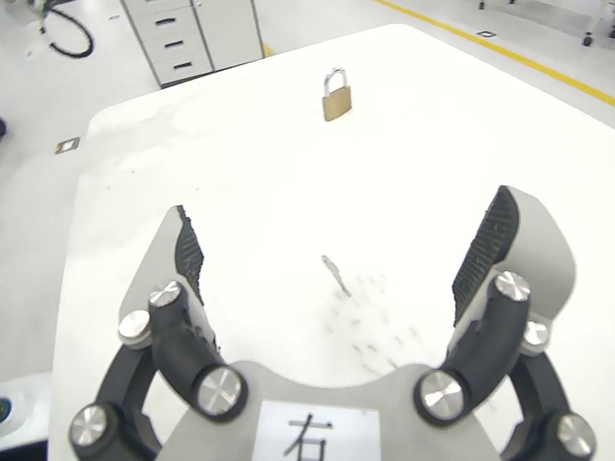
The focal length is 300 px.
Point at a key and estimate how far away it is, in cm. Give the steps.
Location: (335, 274)
Endpoints: (323, 255), (350, 294)
Size in the image = sqrt((350 - 323)**2 + (294 - 255)**2) = 47 px
Actual size ~ 3.9 cm
Depth = focal length * actual size / size in the image = 300 * 3.9 / 47 = 24.9 cm
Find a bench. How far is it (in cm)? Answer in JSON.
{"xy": [228, 155], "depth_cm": 37.2}
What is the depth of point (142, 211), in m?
0.322
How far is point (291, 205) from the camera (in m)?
0.303
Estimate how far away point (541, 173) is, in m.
0.299
